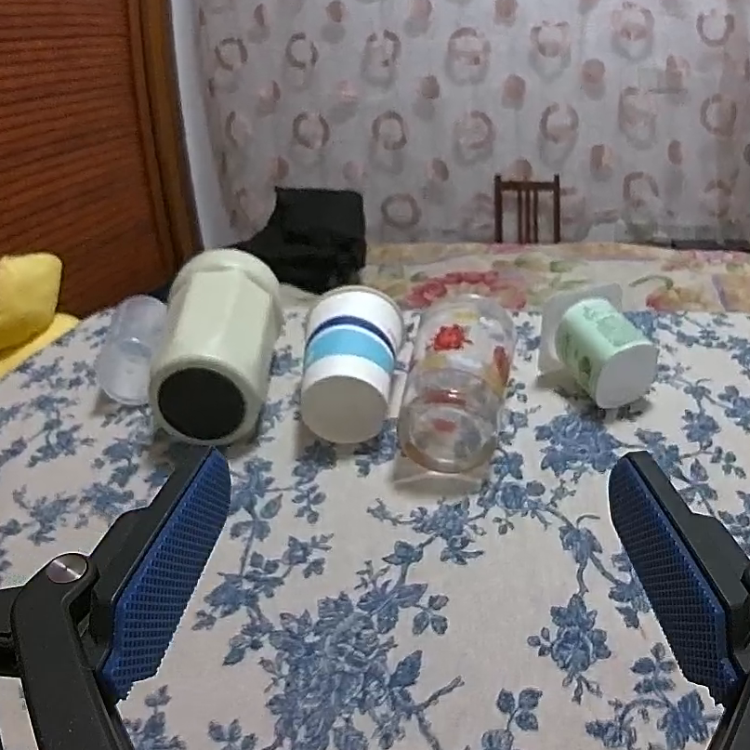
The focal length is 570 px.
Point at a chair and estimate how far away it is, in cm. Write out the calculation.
Location: (529, 209)
Opposite edges: (493, 209), (560, 209)
Apparent span = 560 - 493 = 67 px
True span ≈ 25.6 cm
Distance = focal length × true span / apparent span = 570 × 25.6 / 67 = 217.8 cm
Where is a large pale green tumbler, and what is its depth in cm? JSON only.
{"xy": [217, 348], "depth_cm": 30.7}
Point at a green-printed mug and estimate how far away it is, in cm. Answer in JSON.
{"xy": [603, 358], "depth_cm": 31.4}
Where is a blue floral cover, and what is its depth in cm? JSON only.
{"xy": [399, 651], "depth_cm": 19.1}
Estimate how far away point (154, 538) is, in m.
0.08
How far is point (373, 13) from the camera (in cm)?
193.3
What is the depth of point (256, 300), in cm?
37.6
